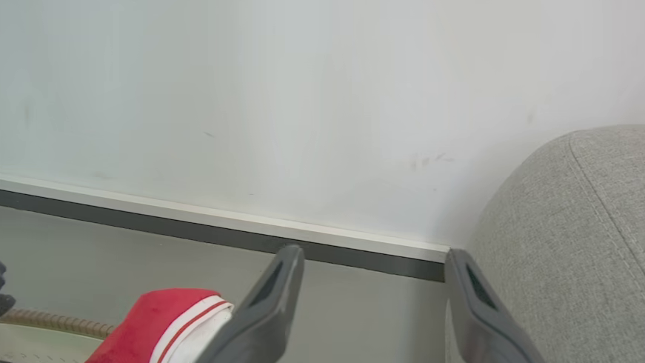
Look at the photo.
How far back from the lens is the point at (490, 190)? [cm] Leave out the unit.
45.1

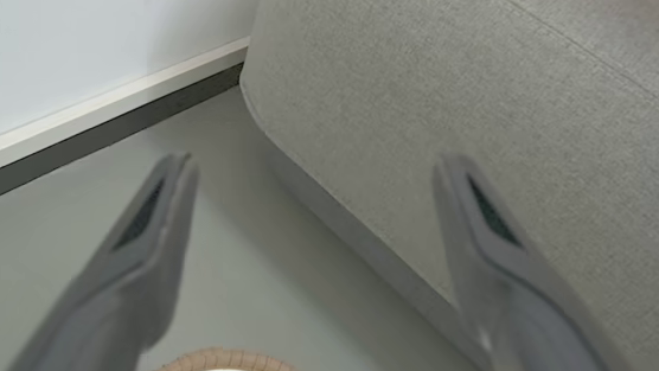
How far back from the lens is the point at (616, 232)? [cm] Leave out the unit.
36.5

